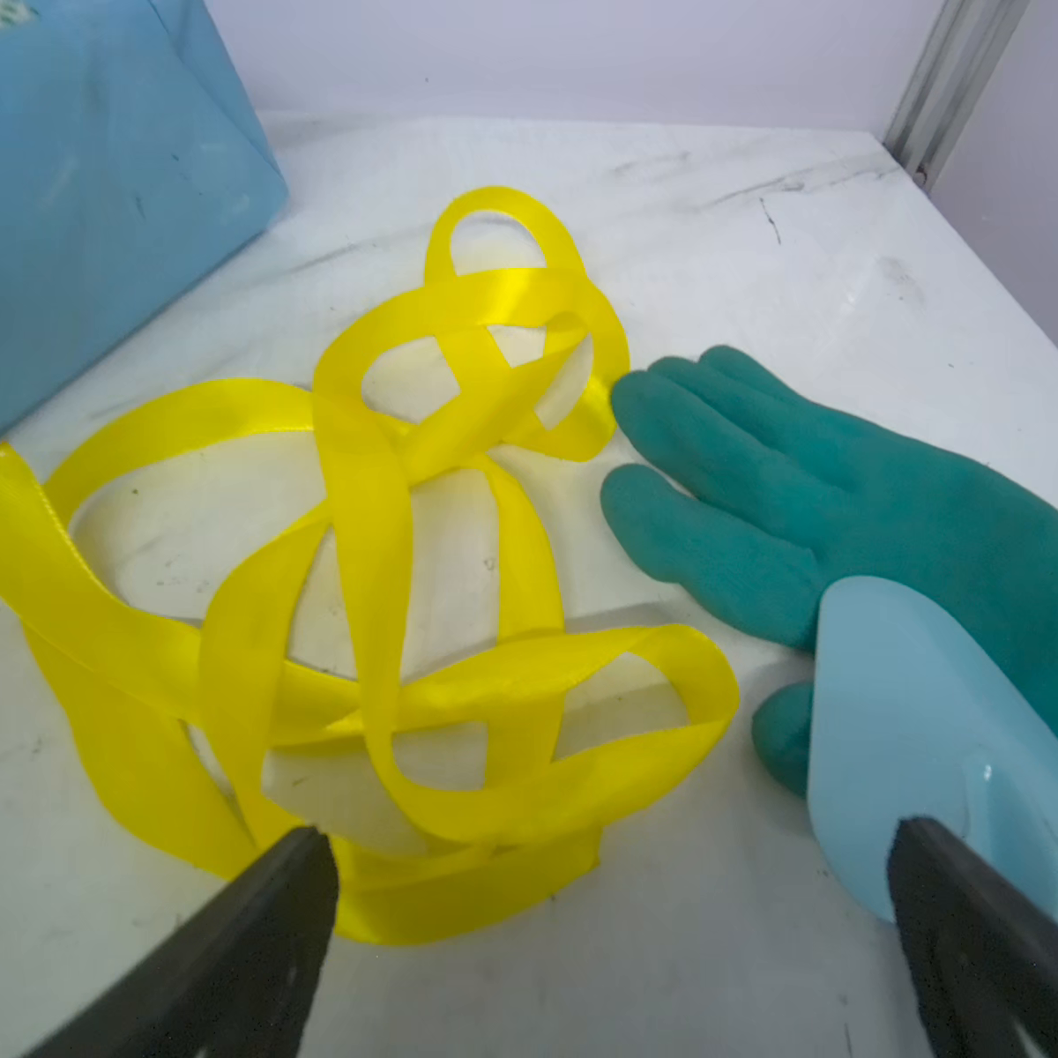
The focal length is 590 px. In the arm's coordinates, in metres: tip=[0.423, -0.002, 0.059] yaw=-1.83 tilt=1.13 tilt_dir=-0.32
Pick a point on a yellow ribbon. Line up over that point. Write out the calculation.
Yellow ribbon: at (366, 513)
Spot straight below the gripper: (583, 896)
Error right in the picture ≈ -0.057 m
Error up in the picture ≈ 0.069 m
Picture right, in the arm's axes = (cos(yaw), sin(yaw)) = (cos(-1.83), sin(-1.83)) = (-0.256, -0.967)
Picture up, in the arm's axes = (-sin(yaw), cos(yaw)) = (0.967, -0.256)
Move = error right · picture right + error up · picture up = -0.057 · (-0.256, -0.967) + 0.069 · (0.967, -0.256) = (0.081, 0.037) m
Target = tip + move = (0.423, -0.002) + (0.081, 0.037) = (0.504, 0.035) m
Length of the move = √(0.081² + 0.037²) = 0.089 m
Lined up before moving (within 0.02 m)? 0.089 ≥ 0.02, so no
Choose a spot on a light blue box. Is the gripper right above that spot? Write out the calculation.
Light blue box: at (0, 182)
Spot straight below the gripper: (583, 896)
Error right in the picture ≈ -0.148 m
Error up in the picture ≈ 0.123 m
Picture right, in the arm's axes = (cos(yaw), sin(yaw)) = (cos(-1.83), sin(-1.83)) = (-0.256, -0.967)
Picture up, in the arm's axes = (-sin(yaw), cos(yaw)) = (0.967, -0.256)
Move = error right · picture right + error up · picture up = -0.148 · (-0.256, -0.967) + 0.123 · (0.967, -0.256) = (0.157, 0.112) m
Target = tip + move = (0.423, -0.002) + (0.157, 0.112) = (0.580, 0.110) m
Length of the move = √(0.157² + 0.112²) = 0.193 m
Lined up (within 0.02 m)? 0.193 ≥ 0.02, so no
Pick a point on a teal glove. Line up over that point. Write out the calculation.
Teal glove: at (912, 522)
Spot straight below the gripper: (583, 896)
Error right in the picture ≈ 0.100 m
Error up in the picture ≈ 0.097 m
Picture right, in the arm's axes = (cos(yaw), sin(yaw)) = (cos(-1.83), sin(-1.83)) = (-0.256, -0.967)
Picture up, in the arm's axes = (-sin(yaw), cos(yaw)) = (0.967, -0.256)
Move = error right · picture right + error up · picture up = 0.100 · (-0.256, -0.967) + 0.097 · (0.967, -0.256) = (0.068, -0.122) m
Target = tip + move = (0.423, -0.002) + (0.068, -0.122) = (0.491, -0.124) m
Length of the move = √(0.068² + (-0.122)²) = 0.140 m
Lined up before moving (within 0.02 m)? 0.140 ≥ 0.02, so no
